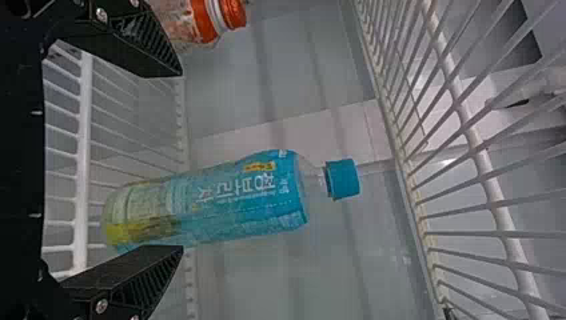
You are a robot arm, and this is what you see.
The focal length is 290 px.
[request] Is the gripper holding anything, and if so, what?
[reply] Nothing clearly; its jaws are open near a blue-labelled bottle.
[request] Distance of the bottle at x=246, y=199 from the lens? Measure in inches. A rough figure will do. Answer in a sentence.
[reply] The distance between the lens and the bottle at x=246, y=199 is 8 in.
[request] Estimate the distance between the camera and pixel x=347, y=96. Measure in inches. A rough figure will do. Answer in a sentence.
[reply] Pixel x=347, y=96 lies at roughly 16 in from the camera.
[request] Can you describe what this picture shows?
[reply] A black gripper is positioned over a white wire basket with plastic drink bottles lying inside, one with a blue label and cap and another with an orange cap.
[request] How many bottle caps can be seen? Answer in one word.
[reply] Two
[request] What distance separates pixel x=202, y=287 from the camera? Measure in inches. A rough figure will do. Answer in a sentence.
[reply] From the viewpoint of this photo, pixel x=202, y=287 is 14 in away.
